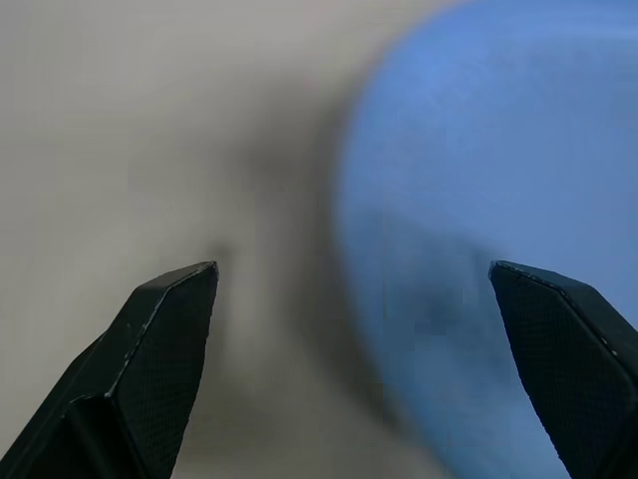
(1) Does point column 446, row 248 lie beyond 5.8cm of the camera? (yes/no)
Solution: yes
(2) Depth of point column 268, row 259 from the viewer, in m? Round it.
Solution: 0.11m
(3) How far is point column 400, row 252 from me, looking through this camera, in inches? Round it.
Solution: 4in
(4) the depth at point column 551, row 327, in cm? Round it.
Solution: 8cm
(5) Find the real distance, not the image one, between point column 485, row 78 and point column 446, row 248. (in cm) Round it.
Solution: 7cm
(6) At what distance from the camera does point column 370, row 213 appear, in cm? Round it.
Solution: 11cm
